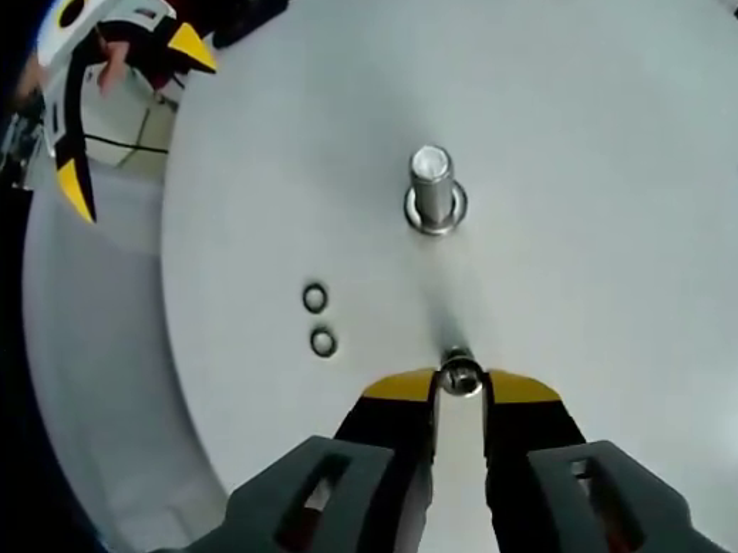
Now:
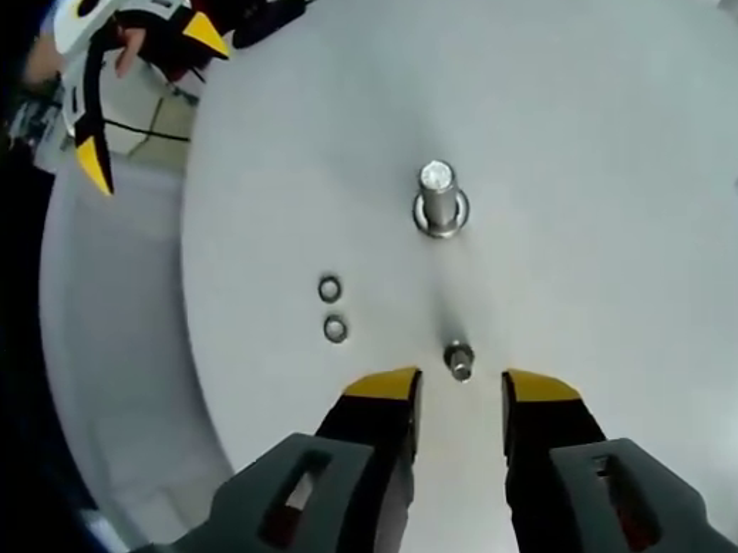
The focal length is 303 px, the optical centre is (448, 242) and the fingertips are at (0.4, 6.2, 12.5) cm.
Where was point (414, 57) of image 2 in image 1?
[401, 48]
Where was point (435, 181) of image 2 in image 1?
[429, 169]
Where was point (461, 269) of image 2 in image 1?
[457, 268]
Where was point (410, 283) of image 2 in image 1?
[403, 287]
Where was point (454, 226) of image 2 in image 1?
[450, 223]
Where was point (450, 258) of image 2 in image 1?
[445, 256]
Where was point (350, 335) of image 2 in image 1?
[339, 348]
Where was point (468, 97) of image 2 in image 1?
[459, 86]
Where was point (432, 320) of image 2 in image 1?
[429, 325]
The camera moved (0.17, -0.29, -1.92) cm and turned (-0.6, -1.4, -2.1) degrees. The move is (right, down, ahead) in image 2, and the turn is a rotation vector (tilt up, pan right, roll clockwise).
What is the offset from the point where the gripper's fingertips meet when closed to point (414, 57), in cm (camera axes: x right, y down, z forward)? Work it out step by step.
Same point in image 1: (401, 48)
Lens distortion: too large to triangulate
Depth by eye ~ 24.6 cm
Right of the camera ~ -3.2 cm
Down from the camera ~ -17.4 cm
From the fingertips = (right, down, depth) - fingertips = (-3.2, -17.4, 24.6) - (0.4, 6.2, 12.5) = (-3.6, -23.6, 12.1) cm
If I closed now, would that point be between the fingertips? no
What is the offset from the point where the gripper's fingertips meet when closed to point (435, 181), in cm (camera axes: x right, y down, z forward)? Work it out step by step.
Same point in image 1: (429, 169)
Lens distortion: small
Corrected for the turn = (429, 169) rotated by (0.6, 1.4, 2.1) degrees = (439, 165)
Shift in y = 165 - 181 = -16 px
Pixels from centre = 165 - 242 = -77 px
Depth = (focal length * move down - pixels from centre * move ahead) / shift = (303 * (-0.29) - (-77) * (-1.92)) / (-16) = (-87.87 - 147.84) / (-16) = -235.71 / (-16) = 14.7 cm
Right of the camera = (x - centre x) * depth / focal length = (435 - 448) * 14.7 / 303 = -0.6 cm
Down from the camera = (y - centre y) * depth / focal length = (181 - 242) * 14.7 / 303 = -3.0 cm
From the fingertips = (right, down, depth) - fingertips = (-0.6, -3.0, 14.7) - (0.4, 6.2, 12.5) = (-1.0, -9.2, 2.2) cm
If I closed now, would that point be between the fingertips? no
